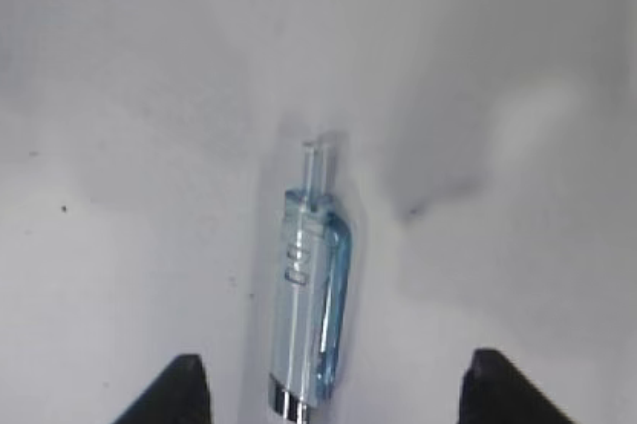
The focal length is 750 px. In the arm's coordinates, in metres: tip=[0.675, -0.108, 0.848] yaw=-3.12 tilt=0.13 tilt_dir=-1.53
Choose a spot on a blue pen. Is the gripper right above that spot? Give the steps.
Blue pen: at (316, 238)
Where the gripper would land: (327, 274)
Offset right in the picture: about -0.003 m
Offset up in the picture: about 0.009 m
Picture right, in the arm's axes = (cos(yaw), sin(yaw)) = (cos(-3.12), sin(-3.12)) = (-1.000, -0.022)
Picture up, in the arm's axes = (-sin(yaw), cos(yaw)) = (0.022, -1.000)
Move = offset right * picture right + offset up * picture up = -0.003 * (-1.000, -0.022) + 0.009 * (0.022, -1.000) = (0.003, -0.009) m
Target = tip + move = (0.675, -0.108) + (0.003, -0.009) = (0.678, -0.117) m
Length of the move = sqrt(0.003^2 + (-0.009)^2) = 0.009 m
Lined up (within 0.02 m)? 0.009 < 0.02, so yes
